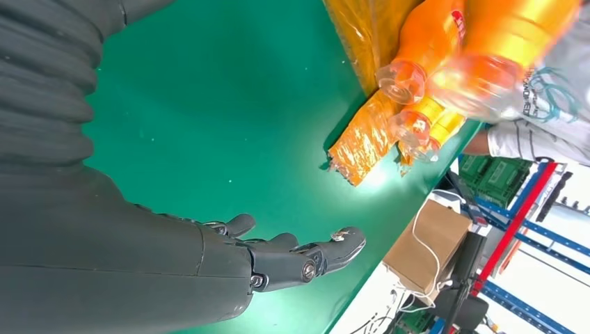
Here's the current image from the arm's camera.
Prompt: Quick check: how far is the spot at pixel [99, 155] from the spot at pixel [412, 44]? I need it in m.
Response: About 0.342 m

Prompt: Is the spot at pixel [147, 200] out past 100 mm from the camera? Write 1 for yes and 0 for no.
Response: 1

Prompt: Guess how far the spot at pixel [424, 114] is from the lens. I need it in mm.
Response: About 393 mm

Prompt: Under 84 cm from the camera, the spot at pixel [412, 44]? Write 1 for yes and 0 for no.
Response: 1

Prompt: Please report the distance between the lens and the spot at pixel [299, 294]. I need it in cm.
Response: About 53.1 cm

